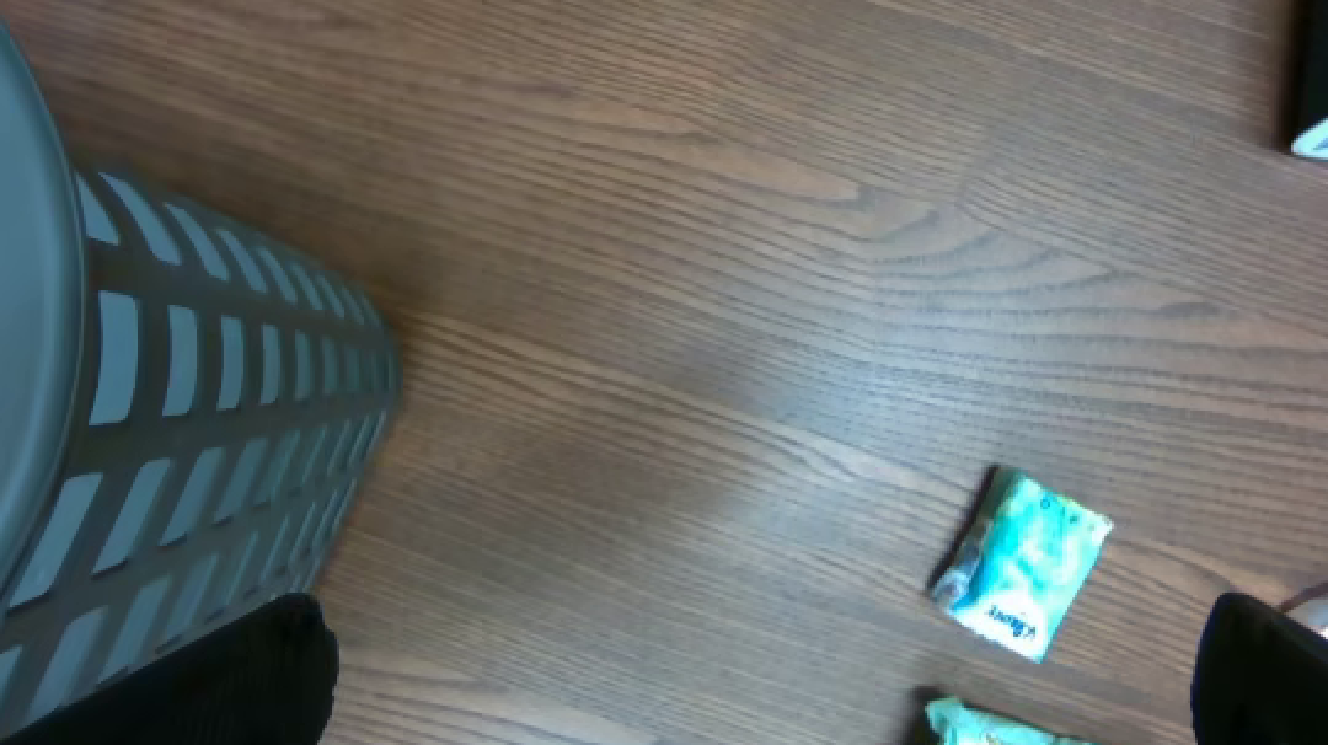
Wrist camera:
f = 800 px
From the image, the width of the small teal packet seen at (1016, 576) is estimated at 5.3 cm.
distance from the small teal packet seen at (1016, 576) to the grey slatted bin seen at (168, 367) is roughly 32.4 cm
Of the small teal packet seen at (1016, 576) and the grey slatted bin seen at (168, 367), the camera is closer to the grey slatted bin.
